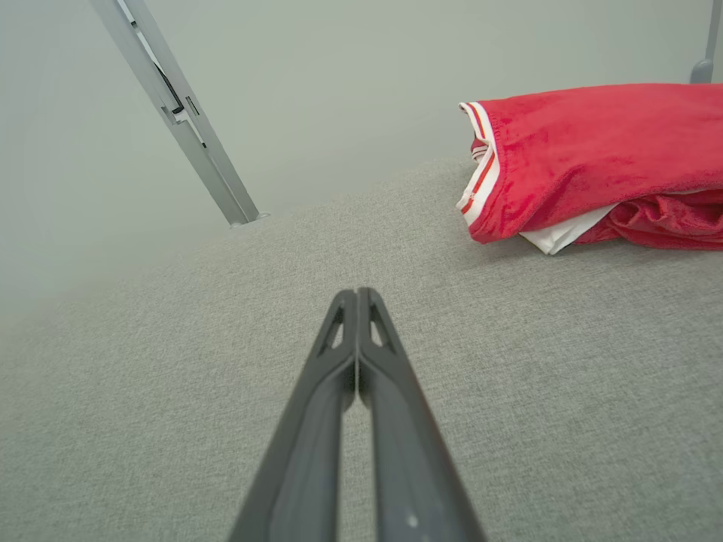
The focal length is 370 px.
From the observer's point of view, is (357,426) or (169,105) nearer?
(357,426)

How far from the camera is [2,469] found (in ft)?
0.830

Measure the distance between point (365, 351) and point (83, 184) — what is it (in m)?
0.904

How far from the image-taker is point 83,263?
0.844m

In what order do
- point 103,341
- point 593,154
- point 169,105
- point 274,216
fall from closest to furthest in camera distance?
point 593,154, point 103,341, point 274,216, point 169,105

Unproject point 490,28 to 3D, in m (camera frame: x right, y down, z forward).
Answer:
(0.229, -0.432, 0.659)

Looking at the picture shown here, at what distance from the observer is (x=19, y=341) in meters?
0.411

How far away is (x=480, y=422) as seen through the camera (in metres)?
0.186

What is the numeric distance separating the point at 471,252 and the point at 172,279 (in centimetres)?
31.1

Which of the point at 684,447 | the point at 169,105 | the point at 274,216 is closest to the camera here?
the point at 684,447

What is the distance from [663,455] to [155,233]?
2.982ft

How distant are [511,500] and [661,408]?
80 millimetres

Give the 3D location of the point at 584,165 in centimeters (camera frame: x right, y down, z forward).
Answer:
(13.2, -6.3, 22.5)

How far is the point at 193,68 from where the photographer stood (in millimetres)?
641

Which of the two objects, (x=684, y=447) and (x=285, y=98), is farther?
(x=285, y=98)

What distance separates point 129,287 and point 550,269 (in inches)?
17.03

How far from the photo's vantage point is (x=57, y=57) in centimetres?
60.6

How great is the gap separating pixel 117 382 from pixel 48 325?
0.723 feet

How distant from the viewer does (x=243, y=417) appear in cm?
22.4

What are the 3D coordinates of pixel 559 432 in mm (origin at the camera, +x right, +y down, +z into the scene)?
(90, 74, 173)

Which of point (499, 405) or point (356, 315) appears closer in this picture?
point (356, 315)

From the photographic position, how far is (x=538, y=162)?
25.5 cm

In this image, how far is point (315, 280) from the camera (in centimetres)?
30.4
